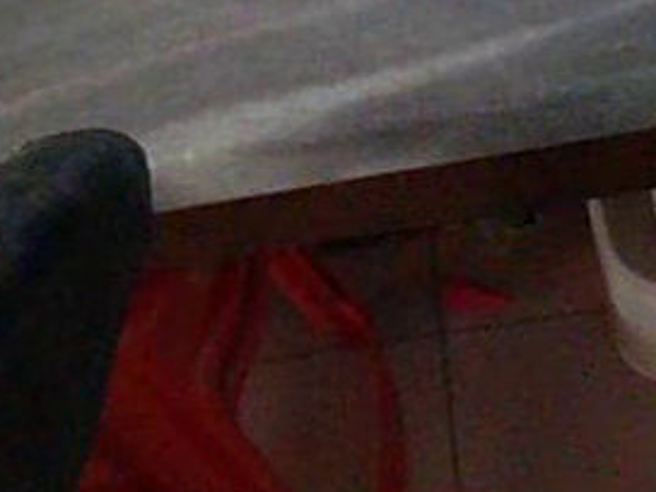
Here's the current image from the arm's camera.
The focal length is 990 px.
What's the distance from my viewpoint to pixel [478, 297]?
Roughly 90.3 cm

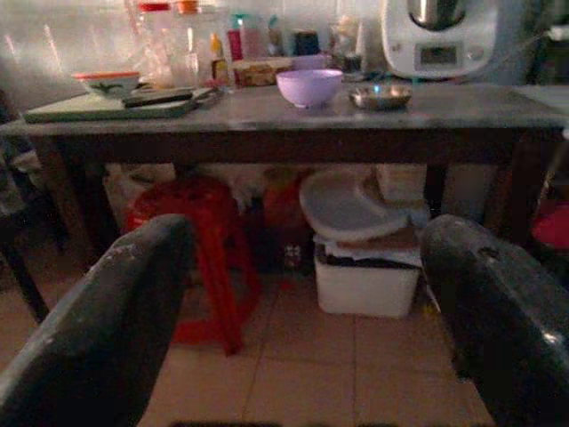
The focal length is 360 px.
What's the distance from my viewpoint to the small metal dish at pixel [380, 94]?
Roughly 72.0 cm

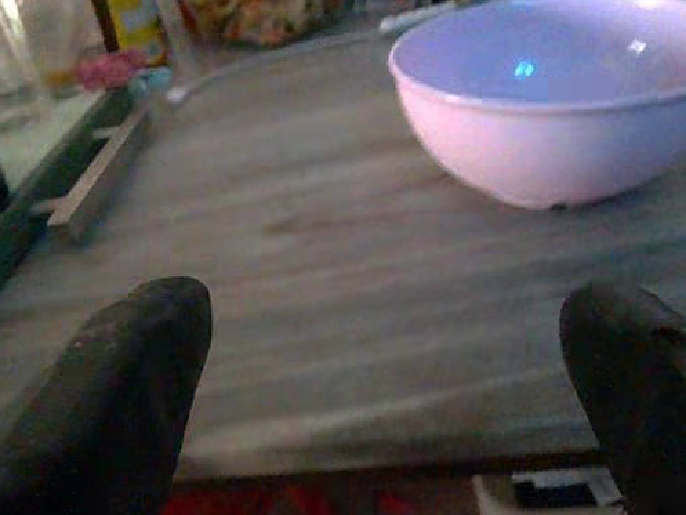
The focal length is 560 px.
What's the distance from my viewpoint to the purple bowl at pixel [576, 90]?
Roughly 26.3 cm

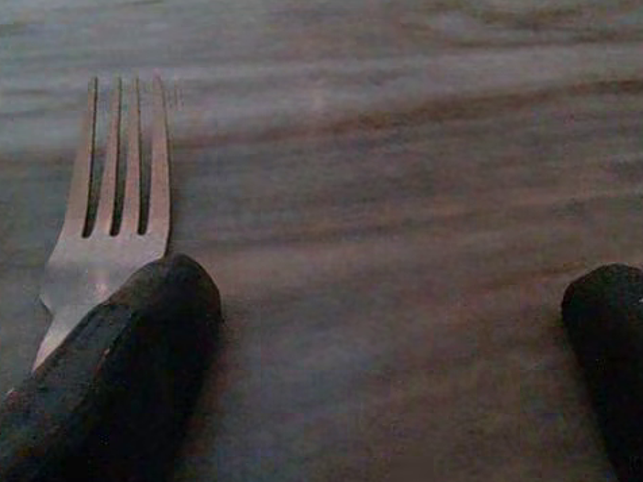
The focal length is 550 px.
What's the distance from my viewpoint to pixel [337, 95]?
Roughly 15.5 cm

